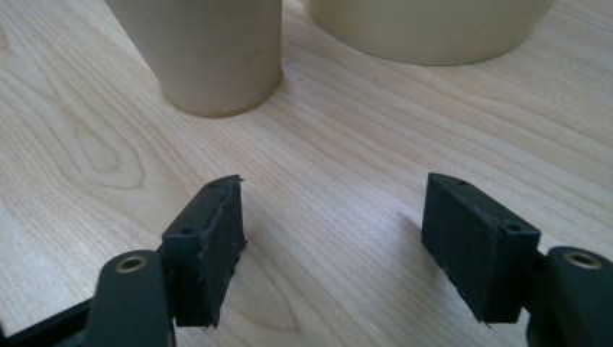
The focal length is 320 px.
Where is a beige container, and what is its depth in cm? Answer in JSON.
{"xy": [415, 32], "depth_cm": 13.7}
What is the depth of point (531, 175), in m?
0.119
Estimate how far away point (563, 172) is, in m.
0.120
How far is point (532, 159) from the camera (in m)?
0.123
